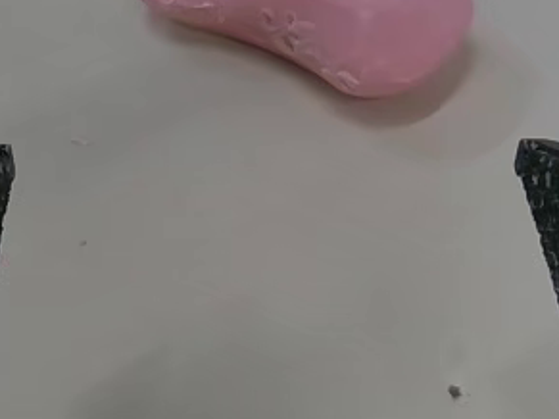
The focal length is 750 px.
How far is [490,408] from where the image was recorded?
11.7cm

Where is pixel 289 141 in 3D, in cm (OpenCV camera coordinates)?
(0.2, -1.5, 16.8)

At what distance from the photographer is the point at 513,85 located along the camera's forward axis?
17.4 centimetres

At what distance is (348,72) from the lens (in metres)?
0.169

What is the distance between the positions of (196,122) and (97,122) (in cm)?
2.5

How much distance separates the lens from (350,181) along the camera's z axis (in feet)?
0.515

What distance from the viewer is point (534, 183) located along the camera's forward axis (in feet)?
0.339

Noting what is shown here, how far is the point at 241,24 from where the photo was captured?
0.606 ft

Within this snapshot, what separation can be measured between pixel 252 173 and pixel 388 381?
56 millimetres

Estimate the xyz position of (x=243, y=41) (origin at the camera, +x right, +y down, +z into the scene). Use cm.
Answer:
(-1.0, -4.4, 19.4)

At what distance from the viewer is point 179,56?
0.195 meters

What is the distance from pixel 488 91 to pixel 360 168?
0.038 metres

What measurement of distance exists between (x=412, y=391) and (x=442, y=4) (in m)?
0.091

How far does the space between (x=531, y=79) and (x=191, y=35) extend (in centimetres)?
8.7

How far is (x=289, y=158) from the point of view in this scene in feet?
0.536

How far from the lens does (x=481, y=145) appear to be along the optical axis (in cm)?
16.2

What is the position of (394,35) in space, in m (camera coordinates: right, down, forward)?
(0.025, -0.038, 0.166)
